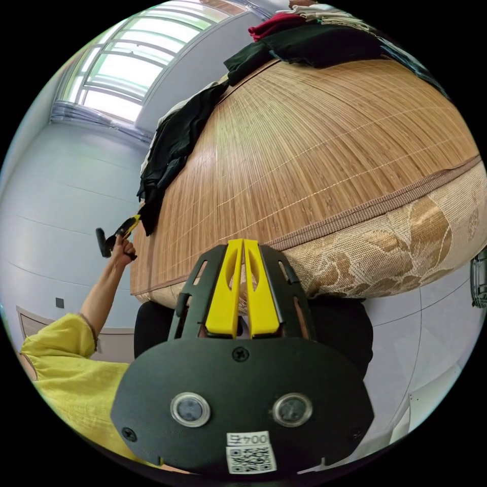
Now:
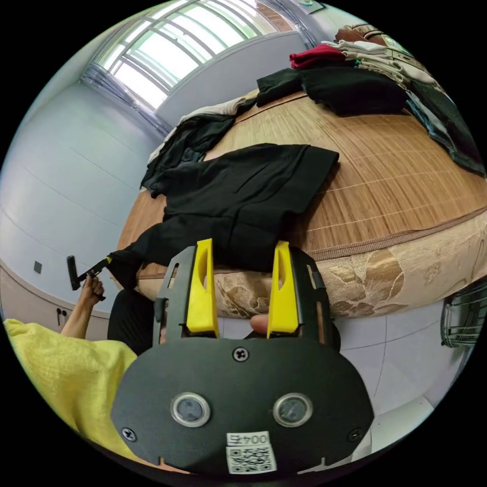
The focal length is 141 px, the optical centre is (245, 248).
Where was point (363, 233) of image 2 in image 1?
[393, 180]
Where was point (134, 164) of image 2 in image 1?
[129, 179]
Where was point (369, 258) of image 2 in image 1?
[409, 212]
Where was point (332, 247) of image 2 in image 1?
[358, 206]
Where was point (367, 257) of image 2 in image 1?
[407, 211]
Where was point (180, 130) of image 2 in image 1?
[160, 133]
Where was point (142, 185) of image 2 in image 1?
[140, 197]
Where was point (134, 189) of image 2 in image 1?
[134, 203]
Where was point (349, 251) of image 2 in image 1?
[383, 207]
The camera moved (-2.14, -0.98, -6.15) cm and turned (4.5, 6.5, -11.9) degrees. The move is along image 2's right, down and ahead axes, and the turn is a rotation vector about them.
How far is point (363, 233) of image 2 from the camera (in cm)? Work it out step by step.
In image 1: (393, 180)
Lens distortion: too large to triangulate
Estimated depth ≈ 17.7 cm
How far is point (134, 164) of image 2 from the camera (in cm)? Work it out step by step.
In image 1: (129, 179)
Lens distortion: too large to triangulate
Estimated depth ≈ 153.1 cm
